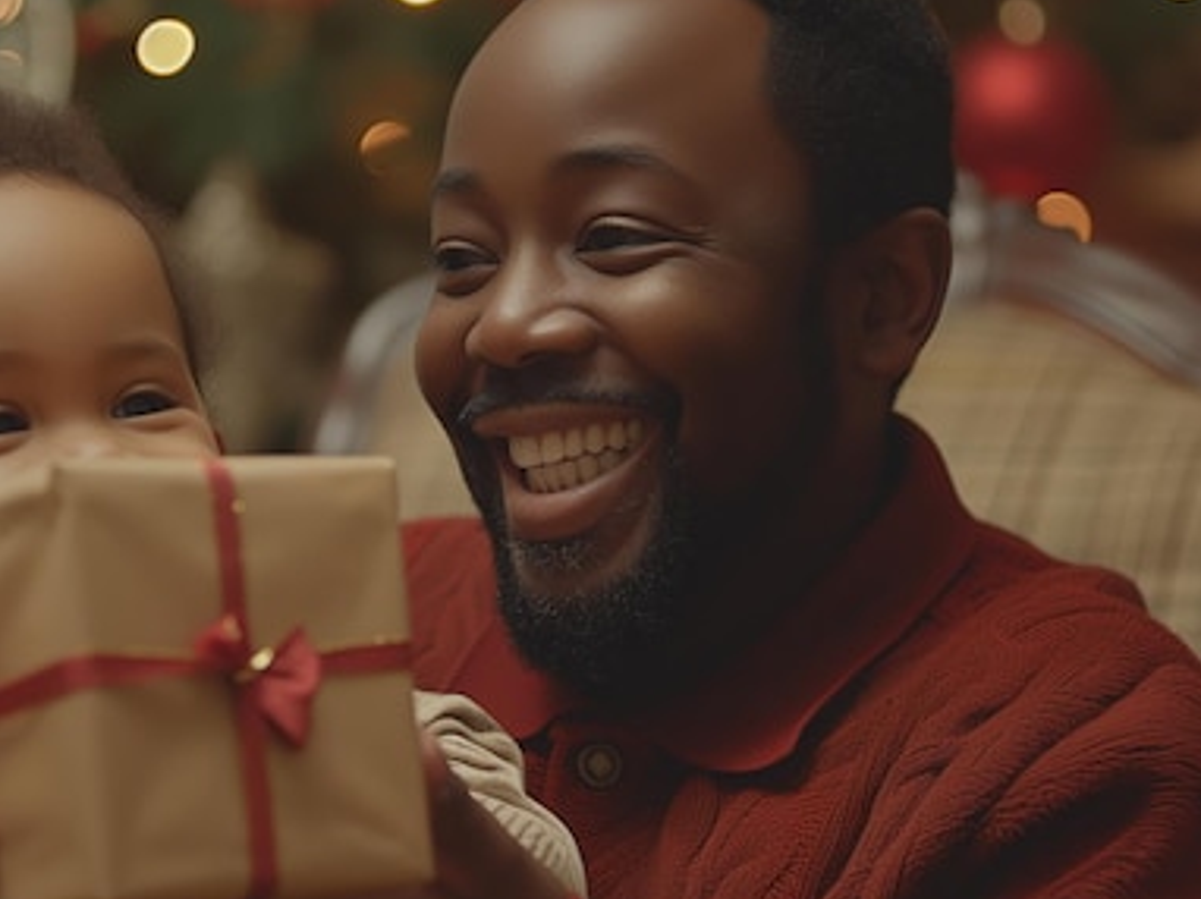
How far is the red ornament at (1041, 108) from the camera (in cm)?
235.9
